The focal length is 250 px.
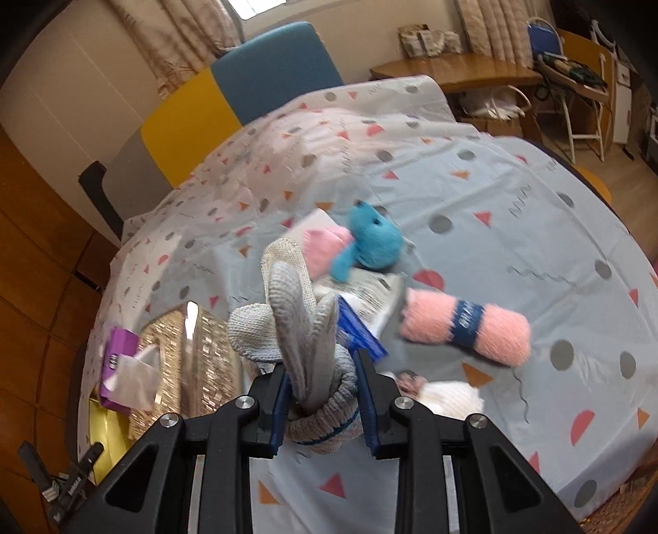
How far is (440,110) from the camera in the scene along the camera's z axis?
0.48 m

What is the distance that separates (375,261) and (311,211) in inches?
6.09

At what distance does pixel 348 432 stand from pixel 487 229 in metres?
0.29

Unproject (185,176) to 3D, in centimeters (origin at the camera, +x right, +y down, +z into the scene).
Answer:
(-54.2, -43.8, 81.7)

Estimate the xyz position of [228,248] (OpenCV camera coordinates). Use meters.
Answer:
(-0.175, -0.071, 0.439)

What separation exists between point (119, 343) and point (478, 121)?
103.4 cm

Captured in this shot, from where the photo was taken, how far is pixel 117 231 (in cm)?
99.7

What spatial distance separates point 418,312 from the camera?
210 mm

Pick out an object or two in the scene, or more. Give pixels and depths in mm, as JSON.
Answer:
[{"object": "white cloth", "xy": [448, 396], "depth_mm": 172}, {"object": "blue plush toy", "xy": [370, 242], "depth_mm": 253}, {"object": "pink rolled towel", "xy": [464, 328], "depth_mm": 187}]

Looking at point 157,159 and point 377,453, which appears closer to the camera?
point 377,453

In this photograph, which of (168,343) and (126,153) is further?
(126,153)

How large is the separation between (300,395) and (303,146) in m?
0.45

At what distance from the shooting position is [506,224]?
0.25 metres

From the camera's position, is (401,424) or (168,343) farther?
(168,343)

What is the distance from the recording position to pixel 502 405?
0.17 m

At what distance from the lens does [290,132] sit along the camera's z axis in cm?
48.7

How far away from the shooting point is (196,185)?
30.09 inches

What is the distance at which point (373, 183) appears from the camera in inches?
14.64
